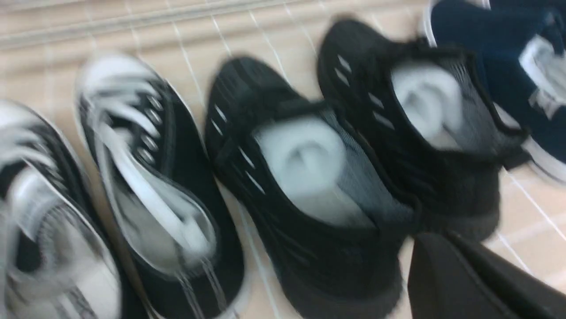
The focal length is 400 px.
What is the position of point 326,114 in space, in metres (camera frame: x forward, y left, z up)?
(0.269, -0.028, 0.033)

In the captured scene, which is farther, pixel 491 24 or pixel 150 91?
pixel 491 24

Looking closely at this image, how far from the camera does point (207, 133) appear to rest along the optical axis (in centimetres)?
35.1

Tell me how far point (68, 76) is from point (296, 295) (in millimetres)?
342

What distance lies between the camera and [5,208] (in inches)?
9.53

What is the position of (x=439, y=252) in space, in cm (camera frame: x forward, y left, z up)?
(10.2, -3.9, -2.2)

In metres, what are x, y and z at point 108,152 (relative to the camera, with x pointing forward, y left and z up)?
(0.267, 0.118, 0.008)

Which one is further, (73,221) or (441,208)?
(441,208)

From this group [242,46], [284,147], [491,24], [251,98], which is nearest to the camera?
[284,147]

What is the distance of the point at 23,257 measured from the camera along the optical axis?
0.774ft

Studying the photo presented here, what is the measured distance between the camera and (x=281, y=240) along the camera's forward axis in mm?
267

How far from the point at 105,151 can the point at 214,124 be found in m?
0.097

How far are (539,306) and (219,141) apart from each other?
27.2cm

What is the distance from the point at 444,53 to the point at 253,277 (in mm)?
220

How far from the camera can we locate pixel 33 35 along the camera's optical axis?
0.475 meters

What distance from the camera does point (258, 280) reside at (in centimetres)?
29.3

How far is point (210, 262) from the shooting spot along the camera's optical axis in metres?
0.218

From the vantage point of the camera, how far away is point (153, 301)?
0.788ft

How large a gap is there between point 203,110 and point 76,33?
0.210m

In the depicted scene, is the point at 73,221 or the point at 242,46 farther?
the point at 242,46

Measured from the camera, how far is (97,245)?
24.5 centimetres

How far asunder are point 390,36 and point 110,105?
1.104ft

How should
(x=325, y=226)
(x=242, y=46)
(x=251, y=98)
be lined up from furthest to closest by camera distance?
(x=242, y=46) > (x=251, y=98) > (x=325, y=226)
